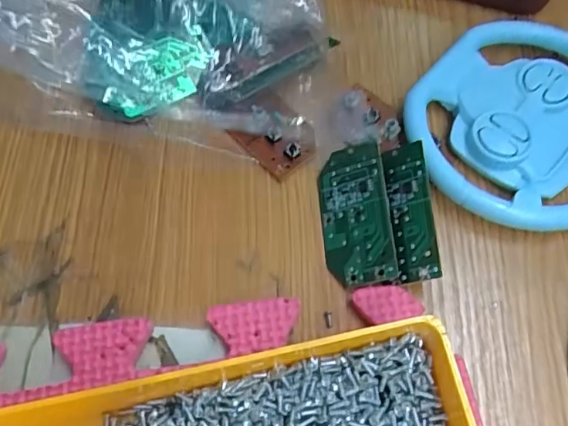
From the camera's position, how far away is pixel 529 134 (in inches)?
9.04

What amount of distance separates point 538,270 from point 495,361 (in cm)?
4.4

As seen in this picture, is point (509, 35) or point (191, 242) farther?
point (509, 35)

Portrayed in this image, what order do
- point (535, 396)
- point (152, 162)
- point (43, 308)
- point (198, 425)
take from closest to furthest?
1. point (198, 425)
2. point (535, 396)
3. point (43, 308)
4. point (152, 162)

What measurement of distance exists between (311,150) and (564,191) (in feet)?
0.36

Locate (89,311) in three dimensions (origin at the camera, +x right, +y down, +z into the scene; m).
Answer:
(-0.077, 0.039, 0.219)

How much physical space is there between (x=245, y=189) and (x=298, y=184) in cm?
2.3

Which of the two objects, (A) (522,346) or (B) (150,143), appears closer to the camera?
(A) (522,346)

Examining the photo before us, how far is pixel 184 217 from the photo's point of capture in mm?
237

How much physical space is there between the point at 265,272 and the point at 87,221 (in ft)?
0.27

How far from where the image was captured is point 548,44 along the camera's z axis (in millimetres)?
259

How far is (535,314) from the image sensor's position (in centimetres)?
21.3

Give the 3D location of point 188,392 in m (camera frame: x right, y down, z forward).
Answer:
(-0.031, 0.058, 0.176)

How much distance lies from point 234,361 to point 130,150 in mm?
120

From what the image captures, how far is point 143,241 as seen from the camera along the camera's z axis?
23.3 centimetres

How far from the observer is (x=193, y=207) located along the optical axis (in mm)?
239

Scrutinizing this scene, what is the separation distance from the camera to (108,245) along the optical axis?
23.3 centimetres

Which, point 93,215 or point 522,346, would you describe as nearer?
point 522,346

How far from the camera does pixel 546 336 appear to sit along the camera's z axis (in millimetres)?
209

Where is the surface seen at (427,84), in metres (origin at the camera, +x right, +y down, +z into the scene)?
(0.065, -0.058, 0.244)

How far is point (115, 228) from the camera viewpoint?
23.5 centimetres

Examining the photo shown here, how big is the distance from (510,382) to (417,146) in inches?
3.97

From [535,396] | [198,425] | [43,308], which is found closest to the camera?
[198,425]
